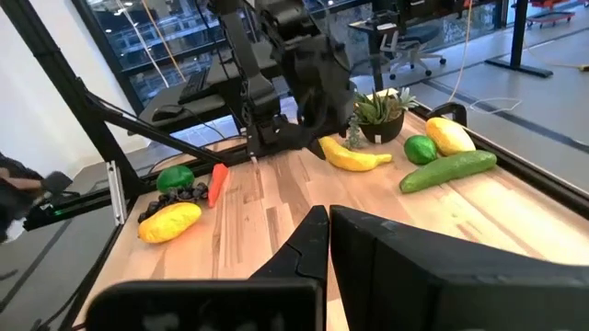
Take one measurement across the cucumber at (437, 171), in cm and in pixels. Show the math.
Real size: about 15.9 cm
Endpoints: (399, 183), (493, 155)
Size in pixels = sqrt((493 - 399)^2 + (183 - 155)^2) = 98 px
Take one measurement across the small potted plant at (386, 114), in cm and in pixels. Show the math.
Real size: about 9.7 cm
Endpoints: (384, 96), (389, 141)
Size in pixels = sqrt((389 - 384)^2 + (141 - 96)^2) = 45 px
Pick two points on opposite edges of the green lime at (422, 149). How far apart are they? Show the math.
Real size: about 5.5 cm
Endpoints: (404, 149), (435, 149)
Size in pixels = 435 - 404 = 31 px
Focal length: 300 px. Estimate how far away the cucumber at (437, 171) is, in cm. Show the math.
Distance = focal length * real size / size in pixels = 300 * 15.9 / 98 = 48.7 cm
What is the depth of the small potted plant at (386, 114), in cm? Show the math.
Distance = focal length * real size / size in pixels = 300 * 9.7 / 45 = 64.7 cm
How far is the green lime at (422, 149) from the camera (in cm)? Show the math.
Distance = focal length * real size / size in pixels = 300 * 5.5 / 31 = 53.2 cm
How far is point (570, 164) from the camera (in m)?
1.656
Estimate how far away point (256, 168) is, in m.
0.709
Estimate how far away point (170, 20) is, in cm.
328.2
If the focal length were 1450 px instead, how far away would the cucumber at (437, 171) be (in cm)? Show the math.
Distance = focal length * real size / size in pixels = 1450 * 15.9 / 98 = 235.3 cm
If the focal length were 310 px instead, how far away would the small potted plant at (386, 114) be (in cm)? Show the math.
Distance = focal length * real size / size in pixels = 310 * 9.7 / 45 = 66.8 cm
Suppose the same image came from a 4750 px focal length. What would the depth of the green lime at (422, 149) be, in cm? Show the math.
Distance = focal length * real size / size in pixels = 4750 * 5.5 / 31 = 842.7 cm
